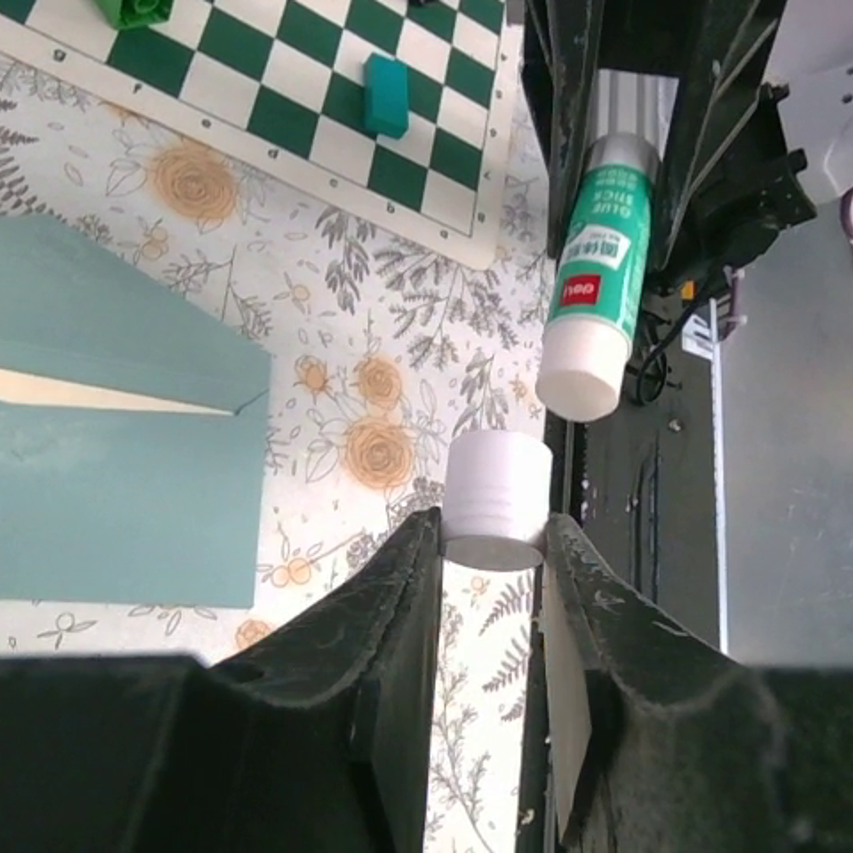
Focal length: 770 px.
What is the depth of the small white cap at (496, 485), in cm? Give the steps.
Real span ≈ 2.6 cm
Opposite edges: (491, 570), (500, 430)
Span in the image = √((500 − 491)² + (570 − 430)²) = 140 px
Depth = focal length × real span / span in the image = 770 × 2.6 / 140 = 14.3 cm
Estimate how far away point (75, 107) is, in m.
0.38
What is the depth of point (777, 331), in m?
0.66
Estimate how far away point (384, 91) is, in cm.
47.5
